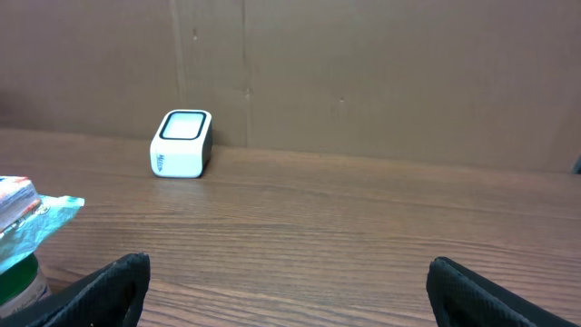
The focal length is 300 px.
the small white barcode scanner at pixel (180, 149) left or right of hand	Left
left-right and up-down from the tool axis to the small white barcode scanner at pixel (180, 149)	183 mm left and 113 mm down
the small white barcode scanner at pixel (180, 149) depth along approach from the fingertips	384 mm
